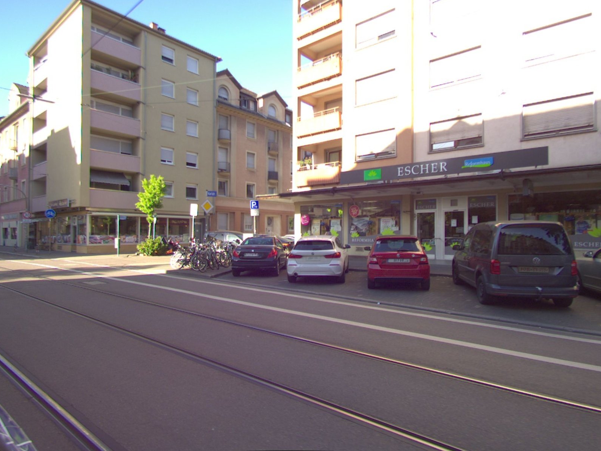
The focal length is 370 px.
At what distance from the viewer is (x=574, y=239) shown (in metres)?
7.59

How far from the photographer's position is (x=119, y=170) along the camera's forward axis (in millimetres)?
28172

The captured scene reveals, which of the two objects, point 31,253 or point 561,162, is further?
point 31,253

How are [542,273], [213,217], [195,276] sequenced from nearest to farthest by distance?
[542,273]
[195,276]
[213,217]

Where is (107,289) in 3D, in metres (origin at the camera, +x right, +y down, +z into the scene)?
(-5.28, 1.71, 10.14)

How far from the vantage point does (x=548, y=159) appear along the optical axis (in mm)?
12568

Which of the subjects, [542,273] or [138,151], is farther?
[138,151]

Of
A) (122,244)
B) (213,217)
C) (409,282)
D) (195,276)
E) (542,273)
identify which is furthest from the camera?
(213,217)

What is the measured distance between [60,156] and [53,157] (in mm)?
1709

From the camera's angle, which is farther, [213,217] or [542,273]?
[213,217]

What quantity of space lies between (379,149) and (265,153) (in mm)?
24391

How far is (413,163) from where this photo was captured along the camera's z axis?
57.8 ft

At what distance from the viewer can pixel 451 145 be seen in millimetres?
19826

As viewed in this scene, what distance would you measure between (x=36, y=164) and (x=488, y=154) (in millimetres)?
36875

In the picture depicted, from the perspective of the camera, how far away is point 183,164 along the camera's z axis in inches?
1271

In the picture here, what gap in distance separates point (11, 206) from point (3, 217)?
3139 mm

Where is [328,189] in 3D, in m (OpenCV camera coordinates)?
(1.49, -1.88, 20.19)

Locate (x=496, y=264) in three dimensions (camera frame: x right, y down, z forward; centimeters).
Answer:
(408, 79, 793)

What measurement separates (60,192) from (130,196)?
5334 mm

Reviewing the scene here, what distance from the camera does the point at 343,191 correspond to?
17.6 meters

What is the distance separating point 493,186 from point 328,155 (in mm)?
10076

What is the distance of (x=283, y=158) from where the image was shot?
1709 inches

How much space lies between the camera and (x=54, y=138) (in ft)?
96.8
